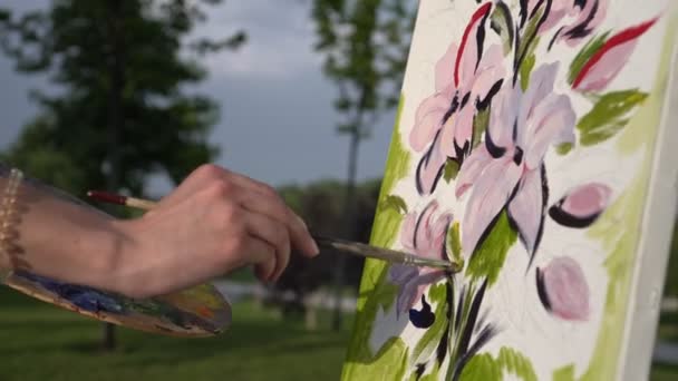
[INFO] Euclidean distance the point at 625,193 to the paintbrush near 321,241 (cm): 20.9
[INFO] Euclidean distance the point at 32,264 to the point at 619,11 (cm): 43.3
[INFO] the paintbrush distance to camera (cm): 99.4
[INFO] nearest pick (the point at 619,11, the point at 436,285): point at 619,11
